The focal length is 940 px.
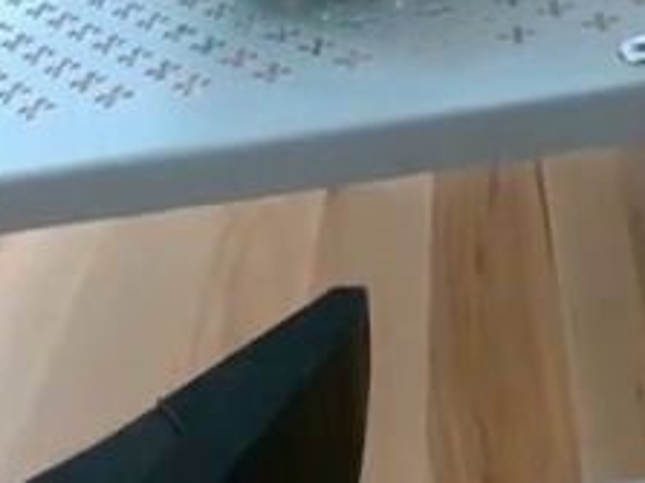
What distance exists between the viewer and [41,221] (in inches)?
7.13

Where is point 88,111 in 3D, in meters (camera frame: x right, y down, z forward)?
(-0.044, -0.025, 0.189)

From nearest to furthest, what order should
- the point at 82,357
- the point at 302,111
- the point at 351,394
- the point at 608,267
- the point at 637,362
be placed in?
the point at 351,394 < the point at 302,111 < the point at 637,362 < the point at 608,267 < the point at 82,357

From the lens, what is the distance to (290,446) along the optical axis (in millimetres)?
77

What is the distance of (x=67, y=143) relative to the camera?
0.18m

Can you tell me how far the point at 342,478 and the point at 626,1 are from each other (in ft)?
0.38

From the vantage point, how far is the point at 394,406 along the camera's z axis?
292 millimetres

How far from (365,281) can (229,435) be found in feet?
0.87

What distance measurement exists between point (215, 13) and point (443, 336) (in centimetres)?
14.2

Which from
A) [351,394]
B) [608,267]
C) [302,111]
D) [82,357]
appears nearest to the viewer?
[351,394]

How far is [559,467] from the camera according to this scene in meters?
0.26

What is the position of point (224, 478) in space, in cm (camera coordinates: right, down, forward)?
(-0.6, 1.6, 6.6)

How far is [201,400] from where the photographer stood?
7.9cm

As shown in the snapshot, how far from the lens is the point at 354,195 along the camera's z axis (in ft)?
1.24

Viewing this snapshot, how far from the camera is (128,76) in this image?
0.20m

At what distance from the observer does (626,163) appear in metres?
0.35

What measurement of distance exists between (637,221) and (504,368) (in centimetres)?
7.9

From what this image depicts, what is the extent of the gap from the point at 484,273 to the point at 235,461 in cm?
26.5

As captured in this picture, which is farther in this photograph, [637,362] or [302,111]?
[637,362]

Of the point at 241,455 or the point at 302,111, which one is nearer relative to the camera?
the point at 241,455

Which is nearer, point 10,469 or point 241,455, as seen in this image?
point 241,455

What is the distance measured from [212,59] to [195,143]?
0.099 ft

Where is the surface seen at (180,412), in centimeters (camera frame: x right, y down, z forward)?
(-1.1, 1.3, 7.7)
